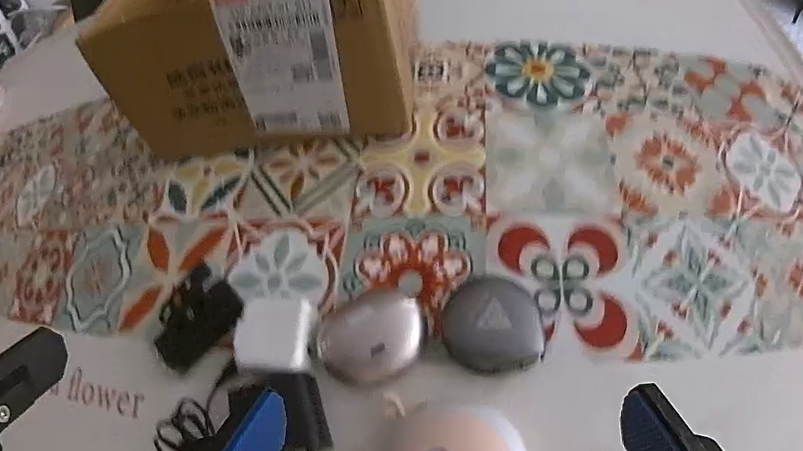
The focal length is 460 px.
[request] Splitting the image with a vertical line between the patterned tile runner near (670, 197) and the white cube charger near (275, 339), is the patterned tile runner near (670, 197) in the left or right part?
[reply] right
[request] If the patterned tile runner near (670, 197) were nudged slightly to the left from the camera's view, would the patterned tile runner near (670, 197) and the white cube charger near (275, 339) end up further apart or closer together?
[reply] closer together
